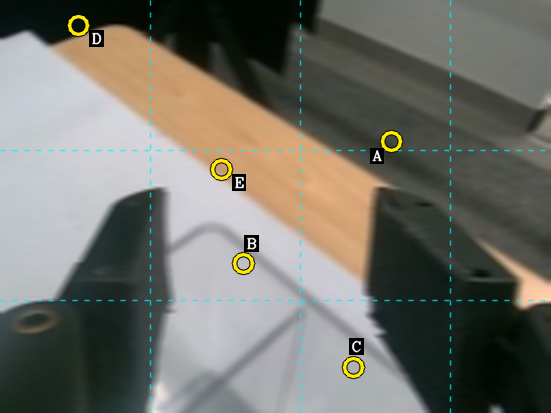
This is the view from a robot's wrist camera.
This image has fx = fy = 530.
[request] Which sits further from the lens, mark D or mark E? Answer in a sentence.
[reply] That would be mark D.
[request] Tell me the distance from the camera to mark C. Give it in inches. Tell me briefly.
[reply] Roughly 10.3 inches.
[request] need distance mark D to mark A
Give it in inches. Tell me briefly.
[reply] Close to 33.1 inches.
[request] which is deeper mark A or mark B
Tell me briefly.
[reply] Probably mark A.
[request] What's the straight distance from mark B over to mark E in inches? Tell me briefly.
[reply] About 4.0 inches, straight-line.
